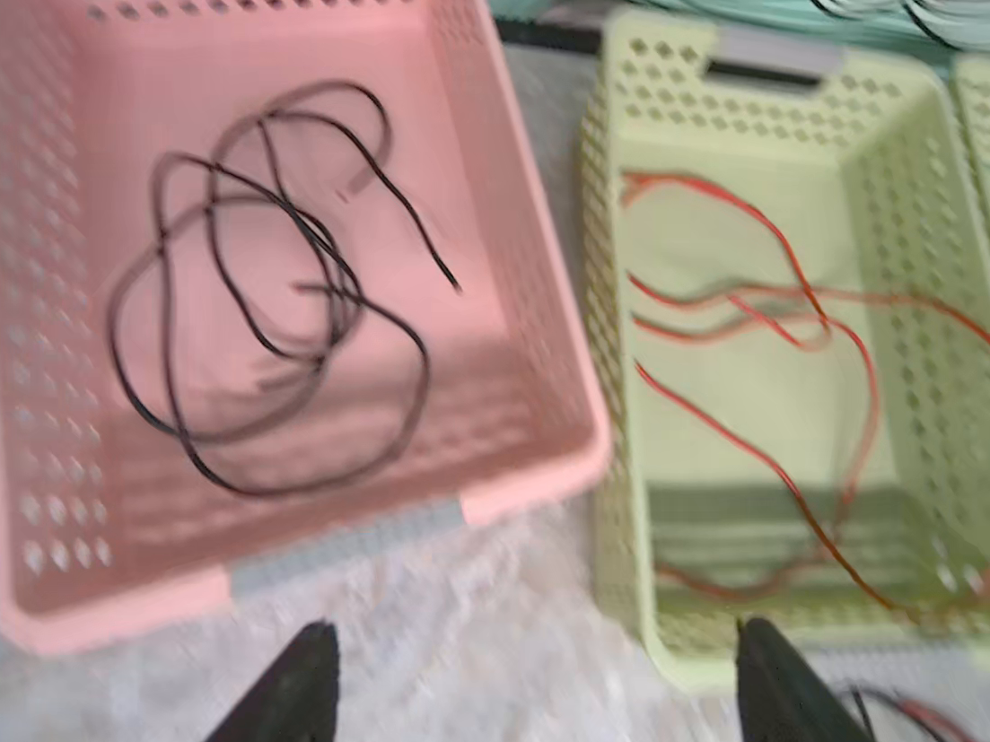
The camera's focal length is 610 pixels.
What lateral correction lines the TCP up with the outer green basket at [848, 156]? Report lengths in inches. 8.7 inches right to line up with the outer green basket at [848, 156].
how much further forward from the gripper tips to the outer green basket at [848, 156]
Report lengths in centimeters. Something like 34.8 centimeters.
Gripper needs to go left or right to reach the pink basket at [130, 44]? That's left.
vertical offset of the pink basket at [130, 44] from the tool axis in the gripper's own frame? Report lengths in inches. The up/down offset of the pink basket at [130, 44] from the tool axis, in the gripper frame, is 2.3 inches up.
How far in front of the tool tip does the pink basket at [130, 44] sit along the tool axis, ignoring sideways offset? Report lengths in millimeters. Still 299 millimeters.
